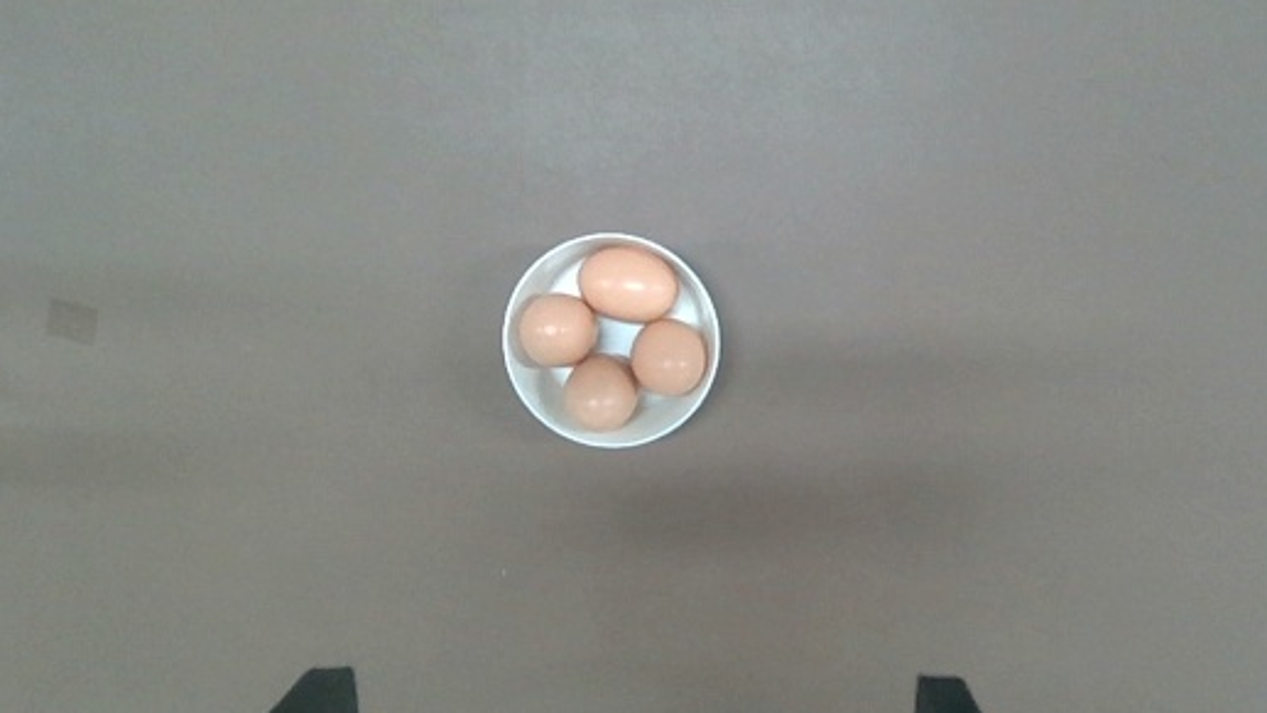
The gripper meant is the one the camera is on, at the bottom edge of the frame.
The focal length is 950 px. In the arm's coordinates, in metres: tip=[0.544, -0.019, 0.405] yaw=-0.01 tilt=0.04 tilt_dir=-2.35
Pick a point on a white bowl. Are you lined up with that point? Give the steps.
White bowl: pixel (540, 385)
Going straight down, the gripper lands at: (700, 365)
Error right in the image ~ -0.091 m
Error up in the image ~ -0.014 m
Image right, in the arm's axes = (cos(yaw), sin(yaw)) = (cos(-0.01), sin(-0.01)) = (1.000, -0.010)
Image up, in the arm's axes = (-sin(yaw), cos(yaw)) = (0.010, 1.000)
Move = error right * image right + error up * image up = -0.091 * (1.000, -0.010) + (-0.014) * (0.010, 1.000) = (-0.091, -0.013) m
Target = tip + move = (0.544, -0.019) + (-0.091, -0.013) = (0.453, -0.032) m
Length of the move = sqrt((-0.091)**2 + (-0.013)**2) = 0.092 m
Lined up (within 0.02 m)? 0.092 >= 0.02, so no
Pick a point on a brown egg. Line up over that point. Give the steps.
Brown egg: pixel (670, 349)
Going straight down, the gripper lands at: (700, 365)
Error right in the image ~ -0.016 m
Error up in the image ~ 0.009 m
Image right, in the arm's axes = (cos(yaw), sin(yaw)) = (cos(-0.01), sin(-0.01)) = (1.000, -0.010)
Image up, in the arm's axes = (-sin(yaw), cos(yaw)) = (0.010, 1.000)
Move = error right * image right + error up * image up = -0.016 * (1.000, -0.010) + 0.009 * (0.010, 1.000) = (-0.016, 0.009) m
Target = tip + move = (0.544, -0.019) + (-0.016, 0.009) = (0.528, -0.010) m
Length of the move = sqrt((-0.016)**2 + 0.009**2) = 0.018 m
Lined up before the move (within 0.02 m)? 0.018 < 0.02, so yes
